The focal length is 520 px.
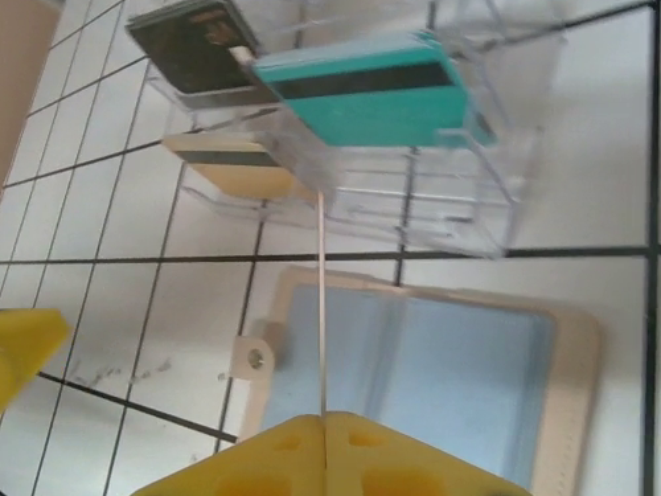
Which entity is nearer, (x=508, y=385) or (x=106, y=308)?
(x=508, y=385)

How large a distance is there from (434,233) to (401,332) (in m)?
0.046

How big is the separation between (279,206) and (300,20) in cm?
13.3

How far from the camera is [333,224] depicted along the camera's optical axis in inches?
10.75

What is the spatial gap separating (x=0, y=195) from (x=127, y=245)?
399 millimetres

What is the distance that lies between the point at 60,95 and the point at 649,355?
650 millimetres

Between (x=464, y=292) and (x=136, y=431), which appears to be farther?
(x=136, y=431)

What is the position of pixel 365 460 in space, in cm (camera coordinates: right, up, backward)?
(0.5, -3.0, -7.2)

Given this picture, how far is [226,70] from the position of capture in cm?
25.4

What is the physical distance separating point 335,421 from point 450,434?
0.134 meters

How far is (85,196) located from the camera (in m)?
0.482

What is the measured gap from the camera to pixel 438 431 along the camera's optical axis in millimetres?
206

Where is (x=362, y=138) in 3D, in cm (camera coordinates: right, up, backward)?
(1.4, 4.8, -23.1)

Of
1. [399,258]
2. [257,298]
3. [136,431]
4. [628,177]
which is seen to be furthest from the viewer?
[136,431]

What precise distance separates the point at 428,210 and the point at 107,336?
0.886ft

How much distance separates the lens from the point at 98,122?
512mm

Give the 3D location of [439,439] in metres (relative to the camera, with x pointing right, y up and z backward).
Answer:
(0.043, -0.075, -0.205)

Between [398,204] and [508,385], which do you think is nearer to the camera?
[508,385]

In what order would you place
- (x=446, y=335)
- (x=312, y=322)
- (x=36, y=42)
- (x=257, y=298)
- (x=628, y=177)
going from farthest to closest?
1. (x=36, y=42)
2. (x=257, y=298)
3. (x=312, y=322)
4. (x=446, y=335)
5. (x=628, y=177)

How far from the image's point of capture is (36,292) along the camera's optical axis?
19.37 inches

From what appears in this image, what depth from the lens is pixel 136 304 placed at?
1.220 feet

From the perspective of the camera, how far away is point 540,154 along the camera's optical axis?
0.213 m

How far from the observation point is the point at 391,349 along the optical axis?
0.230m
